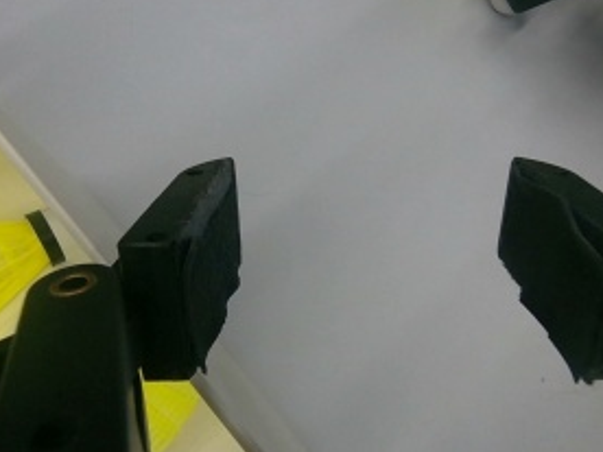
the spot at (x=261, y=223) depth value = 252 mm
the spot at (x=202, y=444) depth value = 221 mm
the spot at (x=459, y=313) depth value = 242 mm
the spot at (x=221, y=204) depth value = 96 mm
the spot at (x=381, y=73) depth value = 278 mm
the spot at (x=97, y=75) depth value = 272 mm
